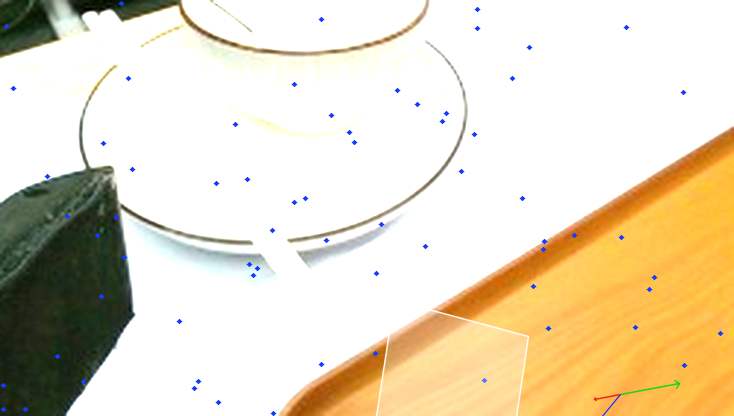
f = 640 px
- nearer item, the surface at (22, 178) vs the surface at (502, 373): The surface at (502, 373).
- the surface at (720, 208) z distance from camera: 29.2 centimeters.
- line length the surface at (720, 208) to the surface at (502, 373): 14.3 centimeters.
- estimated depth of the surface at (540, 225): 28.8 centimeters.
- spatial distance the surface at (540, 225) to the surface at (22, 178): 24.9 centimeters.
